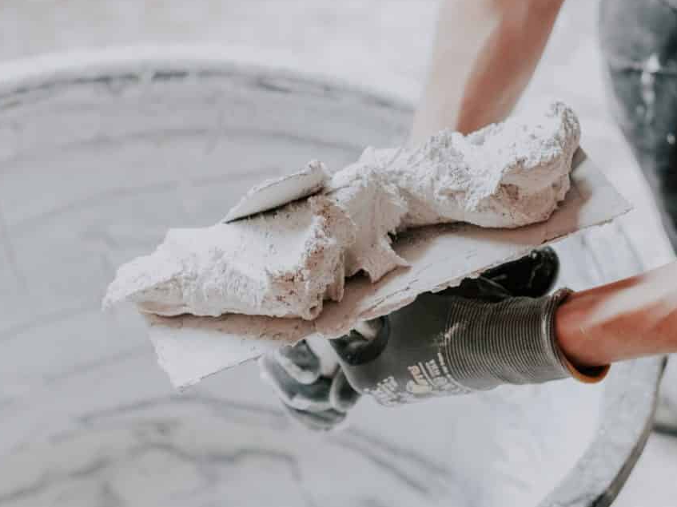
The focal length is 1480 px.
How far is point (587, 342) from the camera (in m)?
1.075
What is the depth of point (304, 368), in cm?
123.3
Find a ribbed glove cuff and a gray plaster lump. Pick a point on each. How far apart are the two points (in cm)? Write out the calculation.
Ribbed glove cuff: pixel (512, 343), depth: about 107.9 cm
Gray plaster lump: pixel (356, 221), depth: about 107.0 cm
Offset in the image plane: about 14.5 cm
Depth offset = 107.9 - 107.0 = 0.9 cm
Straight-line distance = sqrt(offset in the image plane^2 + depth offset^2) = sqrt(14.5^2 + 0.9^2) = 14.5 cm
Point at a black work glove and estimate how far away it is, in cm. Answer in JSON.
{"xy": [433, 347], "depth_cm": 110.9}
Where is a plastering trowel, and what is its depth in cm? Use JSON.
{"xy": [380, 297], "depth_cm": 105.6}
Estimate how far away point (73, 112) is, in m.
1.413
